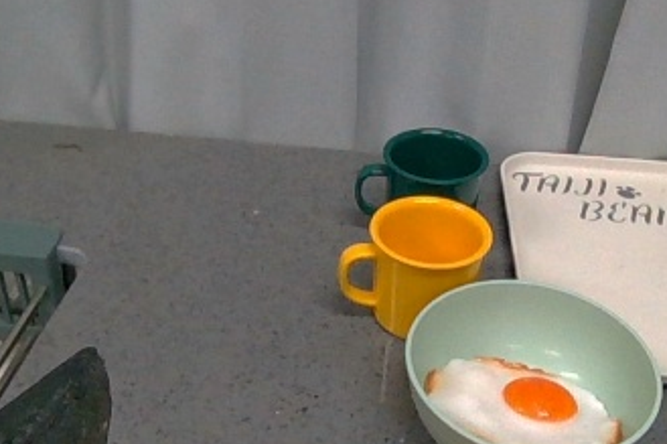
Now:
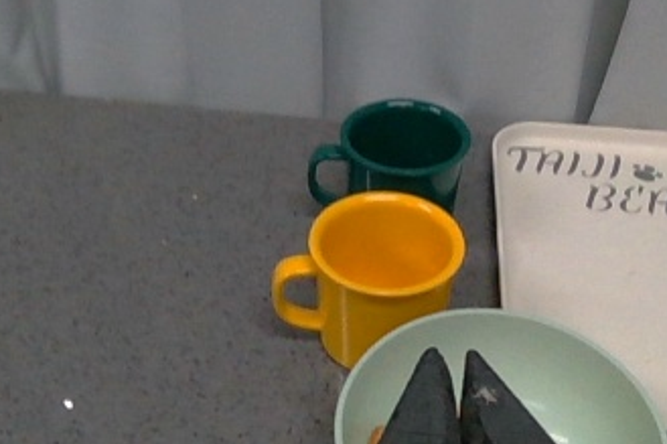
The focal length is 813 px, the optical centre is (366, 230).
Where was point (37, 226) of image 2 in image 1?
[126, 233]
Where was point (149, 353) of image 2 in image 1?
[235, 327]
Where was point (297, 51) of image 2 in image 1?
[335, 93]
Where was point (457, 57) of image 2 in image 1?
[469, 98]
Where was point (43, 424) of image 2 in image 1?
[158, 378]
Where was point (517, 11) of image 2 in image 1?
[519, 59]
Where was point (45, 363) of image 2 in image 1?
[153, 334]
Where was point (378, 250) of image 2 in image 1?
[419, 243]
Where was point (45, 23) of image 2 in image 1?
[121, 70]
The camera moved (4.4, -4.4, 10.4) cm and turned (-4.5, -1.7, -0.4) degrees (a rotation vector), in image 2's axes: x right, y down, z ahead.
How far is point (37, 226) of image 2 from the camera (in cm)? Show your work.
In image 1: (126, 233)
Lens distortion: small
With the camera's turn undone = (126, 233) rotated by (4.5, 1.7, 0.4) degrees = (152, 168)
Disparity in x = 152 - 37 = 115 px
Pixels from centre = 152 - 366 = -214 px
Depth = (focal length × move right - pixels from centre × move ahead) / disparity = (813 × 4.4 - (-214) × 10.4) / 115 = (3577.2 - (-2225.6)) / 115 = 5802.8 / 115 = 50.5 cm
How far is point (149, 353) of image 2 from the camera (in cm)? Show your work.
In image 1: (235, 327)
Lens distortion: small
With the camera's turn undone = (235, 327) rotated by (4.5, 1.7, 0.4) degrees = (260, 262)
Disparity in x = 260 - 149 = 111 px
Pixels from centre = 260 - 366 = -106 px
Depth = (focal length × move right - pixels from centre × move ahead) / disparity = (813 × 4.4 - (-106) × 10.4) / 111 = (3577.2 - (-1102.4)) / 111 = 4679.6 / 111 = 42.2 cm
